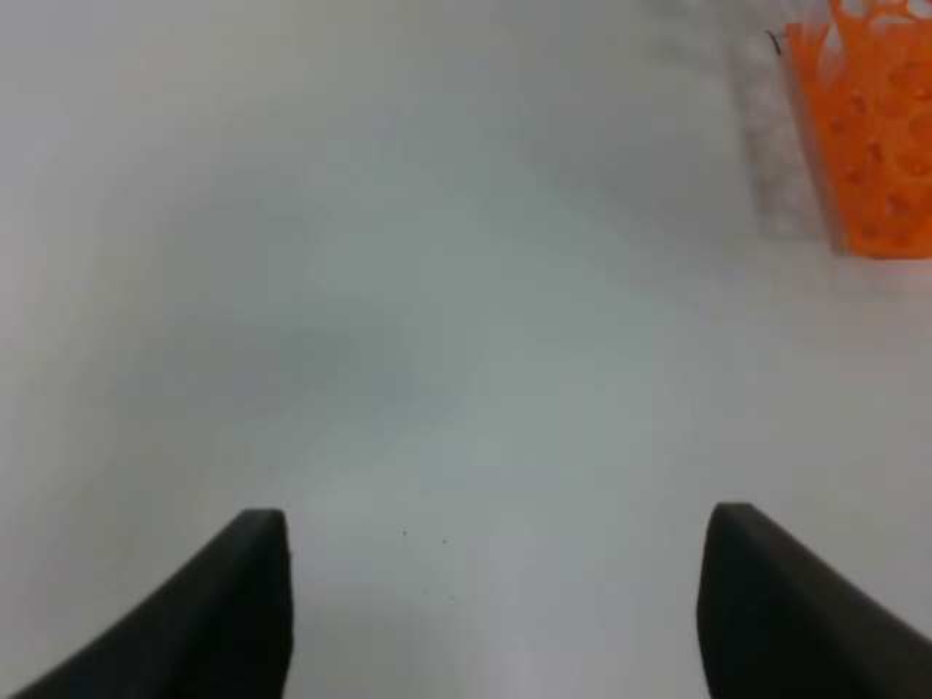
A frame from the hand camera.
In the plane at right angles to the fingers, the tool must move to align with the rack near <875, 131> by 0.190 meters right and 0.007 meters up.
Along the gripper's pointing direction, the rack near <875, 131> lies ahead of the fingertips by 0.330 meters.
